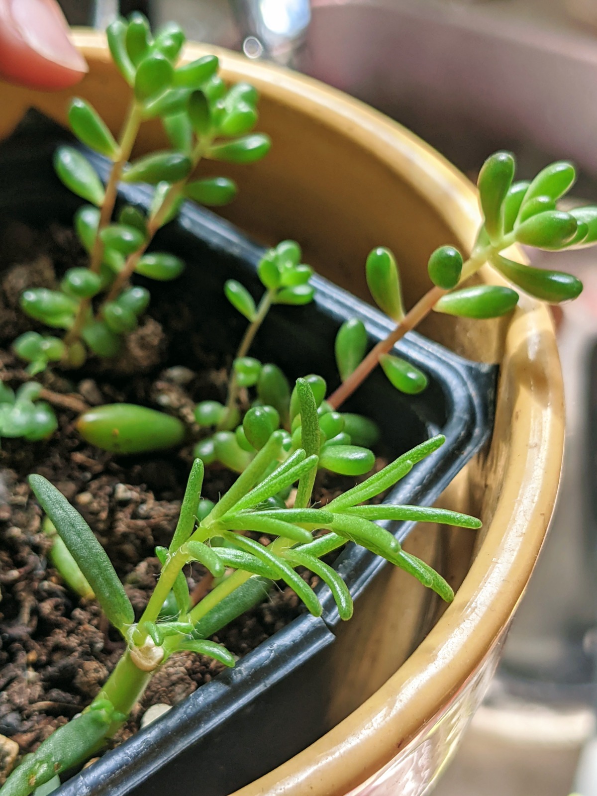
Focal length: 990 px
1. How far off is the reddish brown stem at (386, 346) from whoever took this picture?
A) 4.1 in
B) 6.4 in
B
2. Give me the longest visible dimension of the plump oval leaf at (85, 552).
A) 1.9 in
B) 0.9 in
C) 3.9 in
B
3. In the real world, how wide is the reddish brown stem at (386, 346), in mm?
2 mm
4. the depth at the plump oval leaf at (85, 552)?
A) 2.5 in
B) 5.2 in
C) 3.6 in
B
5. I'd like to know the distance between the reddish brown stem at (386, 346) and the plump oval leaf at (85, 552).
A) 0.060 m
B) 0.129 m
A
